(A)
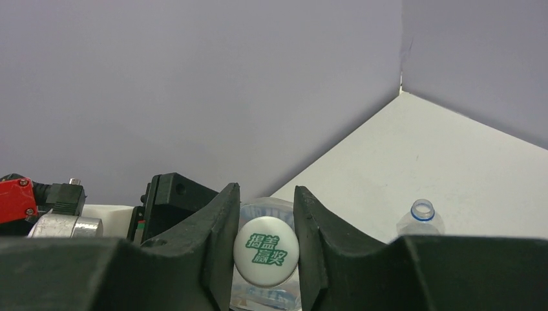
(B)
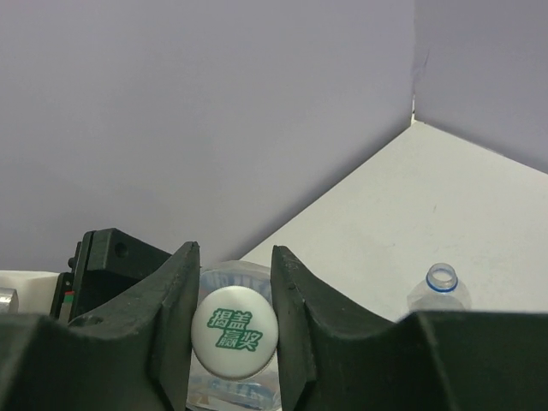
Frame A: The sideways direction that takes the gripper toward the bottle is right.
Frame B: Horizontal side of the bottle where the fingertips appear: left
